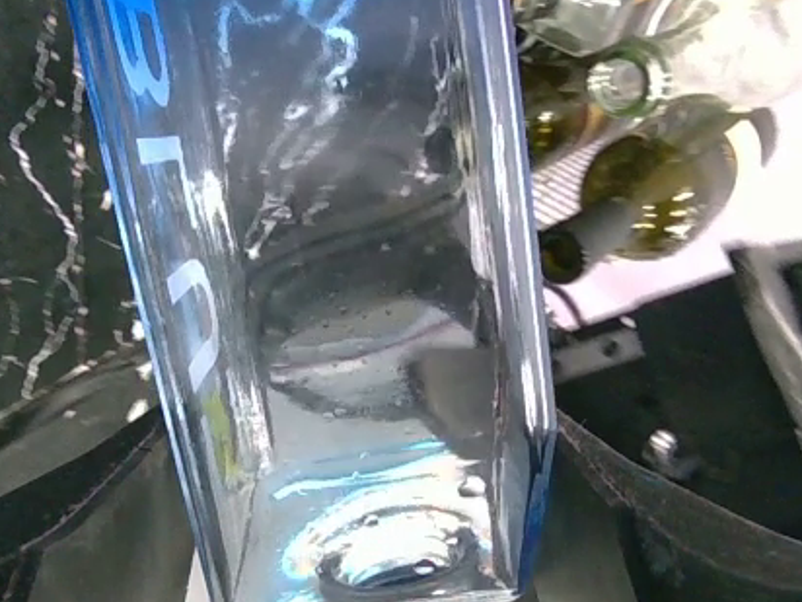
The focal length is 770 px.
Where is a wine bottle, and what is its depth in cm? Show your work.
Location: (660, 184)
Edge pixels: (619, 140), (689, 241)
Span in the image = √((689 - 619)² + (241 - 140)²) = 123 px
Physical span ≈ 7.1 cm
Distance = focal length × physical span / span in the image = 770 × 7.1 / 123 = 44.4 cm
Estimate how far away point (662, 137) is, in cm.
43.1
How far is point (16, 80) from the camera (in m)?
0.242
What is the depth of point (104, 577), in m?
0.088
